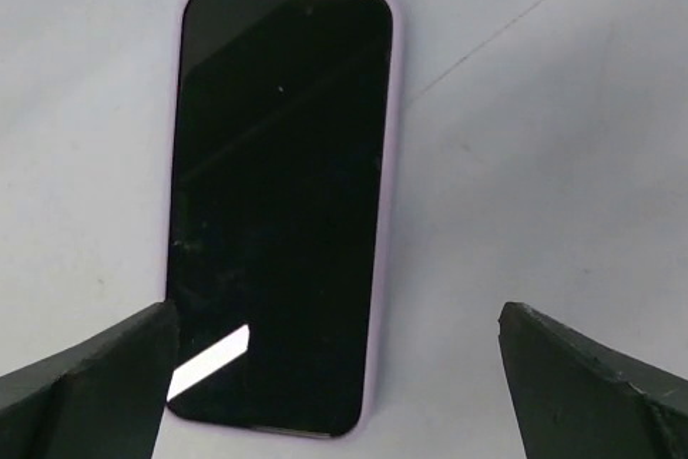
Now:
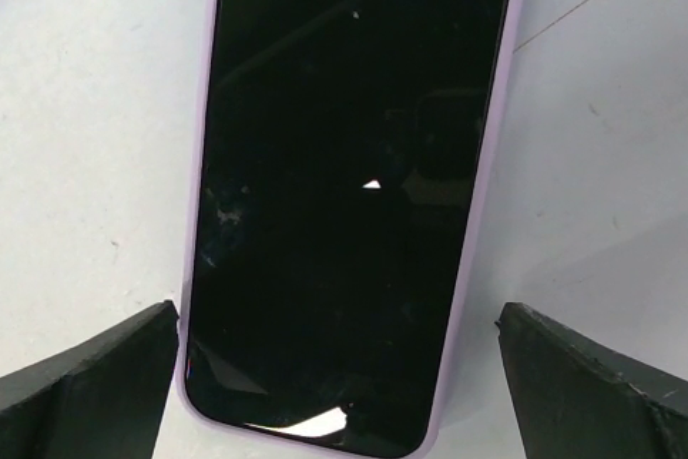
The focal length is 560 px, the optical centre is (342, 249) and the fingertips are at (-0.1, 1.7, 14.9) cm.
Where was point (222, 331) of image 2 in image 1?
[191, 341]
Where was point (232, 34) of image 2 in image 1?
[190, 111]
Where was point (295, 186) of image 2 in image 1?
[242, 221]
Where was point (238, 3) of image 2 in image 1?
[193, 89]
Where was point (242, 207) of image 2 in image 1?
[203, 238]
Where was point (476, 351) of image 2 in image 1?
[397, 346]
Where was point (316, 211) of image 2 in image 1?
[260, 240]
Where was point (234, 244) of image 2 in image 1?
[197, 269]
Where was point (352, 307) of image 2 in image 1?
[294, 314]
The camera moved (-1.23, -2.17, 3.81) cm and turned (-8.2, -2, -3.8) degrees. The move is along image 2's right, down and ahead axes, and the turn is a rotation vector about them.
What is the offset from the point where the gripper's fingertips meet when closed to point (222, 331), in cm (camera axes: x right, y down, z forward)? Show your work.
In image 1: (191, 341)
Lens distortion: small
Without the rotation = (191, 341) rotated by (8.2, 2, 3.8) degrees = (210, 250)
Disparity in y = 250 - 331 = -81 px
Pixels from centre = 250 - 249 = 1 px
Depth = (focal length * move down - pixels from centre * move ahead) / disparity = (560 * (-2.17) - 1 * 3.81) / (-81) = (-1215.2 - 3.81) / (-81) = -1219.01 / (-81) = 15.0 cm
Right of the camera = (x - centre x) * depth / focal length = (222 - 342) * 15.0 / 560 = -3.2 cm
Down from the camera = (y - centre y) * depth / focal length = (331 - 249) * 15.0 / 560 = 2.2 cm
From the fingertips = (right, down, depth) - fingertips = (-3.2, 2.2, 15.0) - (-0.1, 1.7, 14.9) = (-3.1, 0.5, 0.1) cm
Between the fingers? maybe
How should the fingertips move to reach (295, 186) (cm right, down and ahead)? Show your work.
In image 1: (242, 221)
Lens distortion: small
Without the rotation = (242, 221) rotated by (8.2, 2, 3.8) degrees = (265, 134)
Disparity in y = 134 - 186 = -52 px
Pixels from centre = 134 - 249 = -115 px
Depth = (focal length * move down - pixels from centre * move ahead) / disparity = (560 * (-2.17) - (-115) * 3.81) / (-52) = (-1215.2 - (-438.15)) / (-52) = -777.05 / (-52) = 14.9 cm
Right of the camera = (x - centre x) * depth / focal length = (295 - 342) * 14.9 / 560 = -1.3 cm
Down from the camera = (y - centre y) * depth / focal length = (186 - 249) * 14.9 / 560 = -1.7 cm
From the fingertips = (right, down, depth) - fingertips = (-1.3, -1.7, 14.9) - (-0.1, 1.7, 14.9) = (-1.2, -3.4, 0.0) cm
Between the fingers? no
